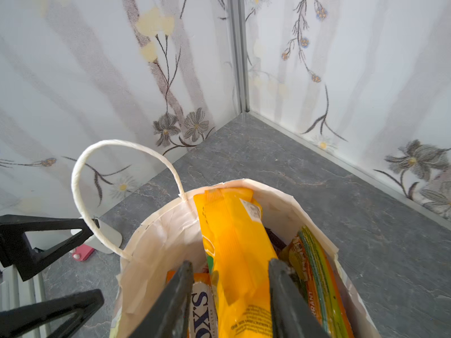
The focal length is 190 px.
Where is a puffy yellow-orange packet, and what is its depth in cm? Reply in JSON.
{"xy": [227, 206], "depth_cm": 18.0}
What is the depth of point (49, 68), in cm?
34.7
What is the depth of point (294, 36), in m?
0.460
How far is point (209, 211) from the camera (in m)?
0.182
